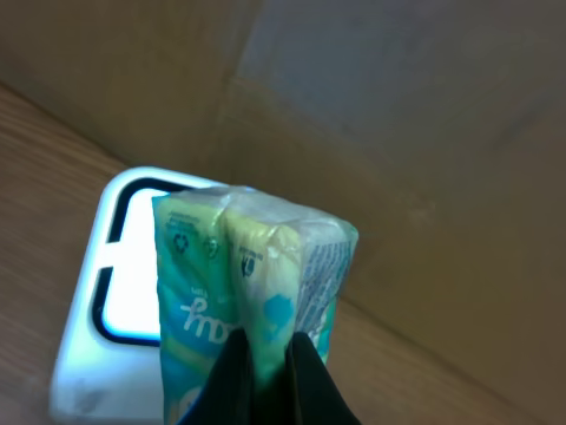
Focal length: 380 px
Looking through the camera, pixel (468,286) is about 254mm away.
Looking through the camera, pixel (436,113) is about 193mm away.
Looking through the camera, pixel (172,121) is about 265mm away.
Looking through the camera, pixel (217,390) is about 65mm away.
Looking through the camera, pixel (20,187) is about 261mm away.
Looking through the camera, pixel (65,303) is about 231mm away.
